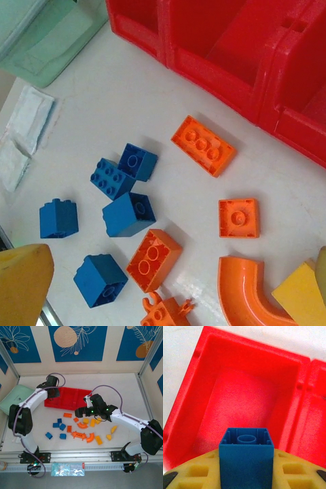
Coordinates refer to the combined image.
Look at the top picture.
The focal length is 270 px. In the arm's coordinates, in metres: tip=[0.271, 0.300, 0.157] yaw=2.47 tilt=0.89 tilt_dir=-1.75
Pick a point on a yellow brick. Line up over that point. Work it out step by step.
Yellow brick: pixel (297, 292)
Spot straight below the gripper: (273, 248)
Gap right in the picture ≈ 0.019 m
Gap up in the picture ≈ -0.026 m
Picture right, in the arm's axes = (cos(yaw), sin(yaw)) = (cos(2.47), sin(2.47)) = (-0.783, 0.622)
Picture up, in the arm's axes = (-sin(yaw), cos(yaw)) = (-0.622, -0.783)
Move = gap right * picture right + gap up * picture up = 0.019 * (-0.783, 0.622) + (-0.026) * (-0.622, -0.783) = (0.001, 0.032) m
New position = tip + move = (0.271, 0.300) + (0.001, 0.032) = (0.272, 0.332) m
Length of the move = sqrt(0.001^2 + 0.032^2) = 0.032 m
Lined up already (within 0.02 m)? 0.032 >= 0.02, so no
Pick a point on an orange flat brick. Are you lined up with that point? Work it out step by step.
Orange flat brick: pixel (202, 145)
Spot straight below the gripper: (273, 248)
Gap right in the picture ≈ -0.057 m
Gap up in the picture ≈ 0.095 m
Picture right, in the arm's axes = (cos(yaw), sin(yaw)) = (cos(2.47), sin(2.47)) = (-0.783, 0.622)
Picture up, in the arm's axes = (-sin(yaw), cos(yaw)) = (-0.622, -0.783)
Move = gap right * picture right + gap up * picture up = -0.057 * (-0.783, 0.622) + 0.095 * (-0.622, -0.783) = (-0.014, -0.110) m
New position = tip + move = (0.271, 0.300) + (-0.014, -0.110) = (0.257, 0.190) m
Length of the move = sqrt((-0.014)^2 + (-0.110)^2) = 0.111 m
Lined up (within 0.02 m)? 0.111 >= 0.02, so no
